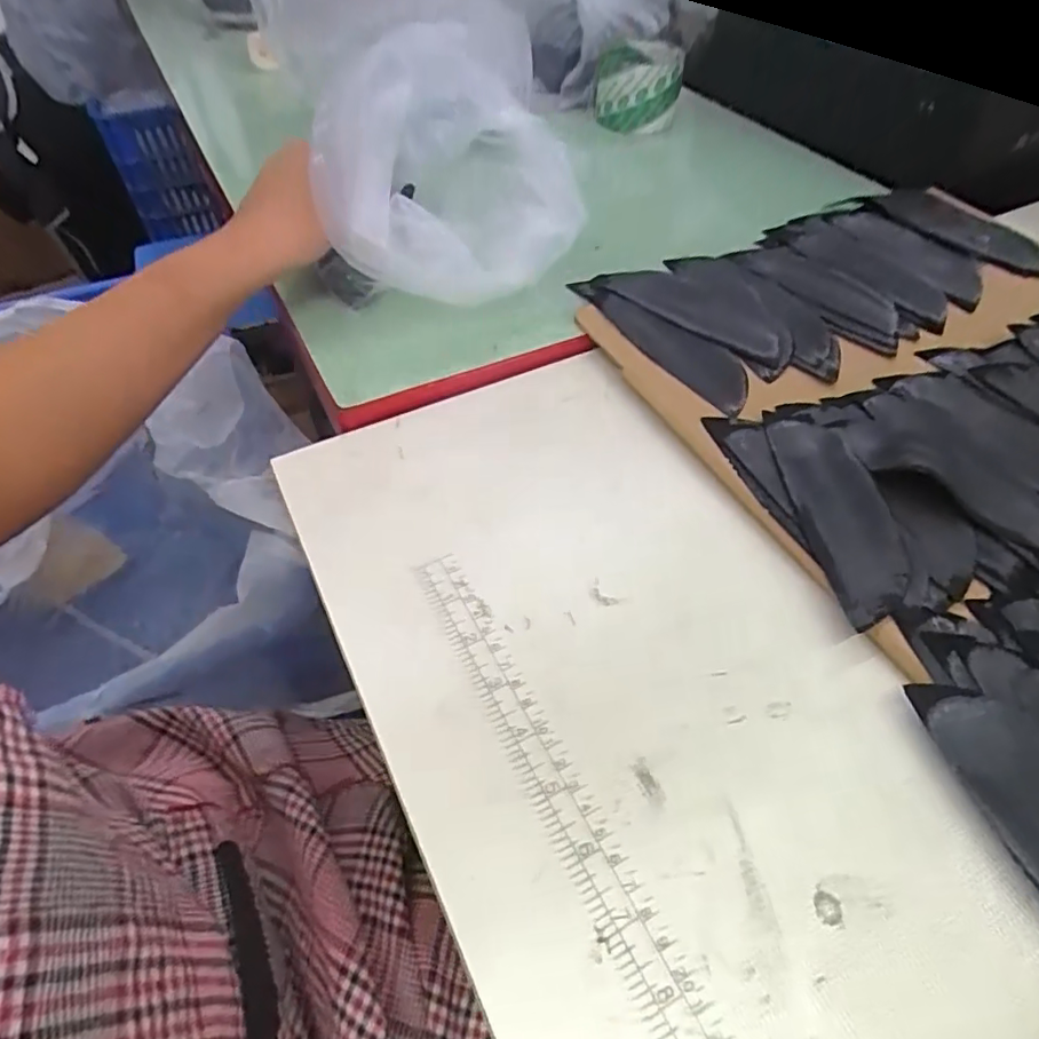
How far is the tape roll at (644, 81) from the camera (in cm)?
64.9
